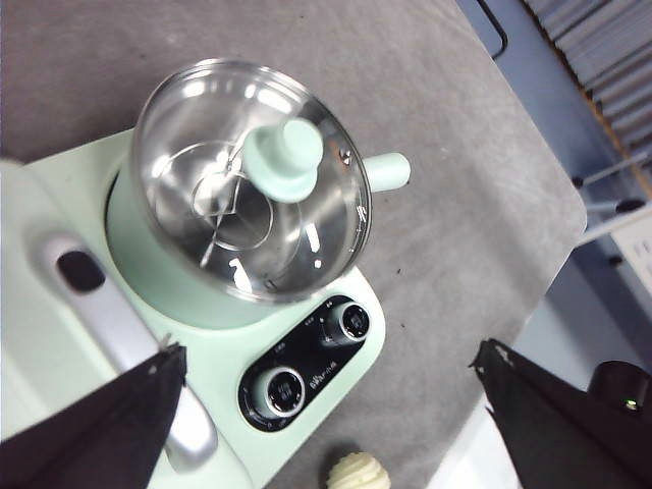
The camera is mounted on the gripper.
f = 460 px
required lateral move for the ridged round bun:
Right.
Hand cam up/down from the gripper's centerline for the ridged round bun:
Down.
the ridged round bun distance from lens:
15 inches.
